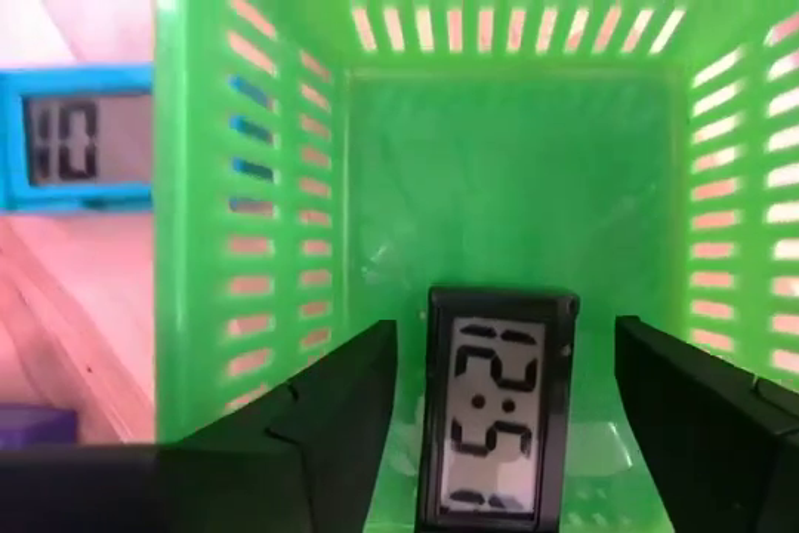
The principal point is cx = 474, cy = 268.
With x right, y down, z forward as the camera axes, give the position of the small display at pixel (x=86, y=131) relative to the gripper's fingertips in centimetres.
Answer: (-10.4, -5.0, 0.7)
